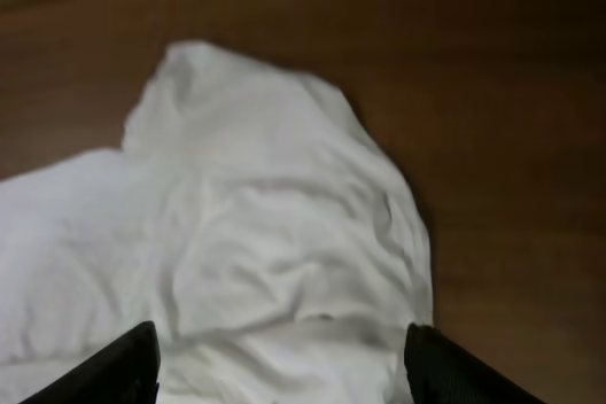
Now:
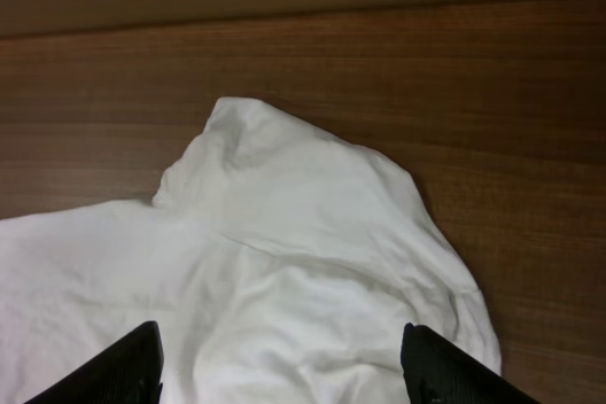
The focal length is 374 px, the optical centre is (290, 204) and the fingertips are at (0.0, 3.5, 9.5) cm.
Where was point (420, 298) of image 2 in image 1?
[356, 199]
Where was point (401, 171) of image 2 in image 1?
[333, 90]
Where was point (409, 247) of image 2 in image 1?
[346, 158]
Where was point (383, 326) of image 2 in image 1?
[328, 228]
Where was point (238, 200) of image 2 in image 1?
[195, 135]
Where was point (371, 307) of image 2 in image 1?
[315, 213]
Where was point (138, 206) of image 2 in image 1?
[109, 153]
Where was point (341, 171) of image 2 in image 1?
[282, 99]
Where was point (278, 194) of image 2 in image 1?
[229, 126]
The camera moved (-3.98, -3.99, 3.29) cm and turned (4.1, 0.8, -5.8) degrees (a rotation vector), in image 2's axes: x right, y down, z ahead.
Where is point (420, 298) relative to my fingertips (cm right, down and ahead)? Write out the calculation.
Same point in image 1: (356, 199)
Lens distortion: small
With the camera's turn undone = (356, 199) rotated by (-4.1, -0.8, 5.8) degrees = (350, 232)
Shift in x = 350 - 420 = -70 px
Pixels from centre = 350 - 290 = 60 px
Depth = (focal length · move right - pixels from centre · move ahead) / shift = (374 · (-3.98) - 60 · 3.29) / (-70) = (-1488.52 - 197.4) / (-70) = -1685.92 / (-70) = 24.1 cm
Right of the camera = (x - centre x) · depth / focal length = (420 - 290) · 24.1 / 374 = 8.4 cm
Down from the camera = (y - centre y) · depth / focal length = (298 - 204) · 24.1 / 374 = 6.1 cm
Offset = (right, down, depth) - fingertips = (8.4, 6.1, 24.1) - (0.0, 3.5, 9.5) = (8.4, 2.6, 14.6) cm
Is that point where the fingertips would close? no
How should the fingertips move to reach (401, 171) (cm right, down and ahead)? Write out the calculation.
Same point in image 1: (333, 90)
Lens distortion: small
With the camera's turn undone = (333, 90) rotated by (-4.1, -0.8, 5.8) degrees = (337, 123)
Shift in x = 337 - 401 = -64 px
Pixels from centre = 337 - 290 = 47 px
Depth = (focal length · move right - pixels from centre · move ahead) / shift = (374 · (-3.98) - 47 · 3.29) / (-64) = (-1488.52 - 154.63) / (-64) = -1643.15 / (-64) = 25.7 cm
Right of the camera = (x - centre x) · depth / focal length = (401 - 290) · 25.7 / 374 = 7.6 cm
Down from the camera = (y - centre y) · depth / focal length = (171 - 204) · 25.7 / 374 = -2.3 cm
Offset = (right, down, depth) - fingertips = (7.6, -2.3, 25.7) - (0.0, 3.5, 9.5) = (7.6, -5.8, 16.2) cm
Is that point where the fingertips would close? no
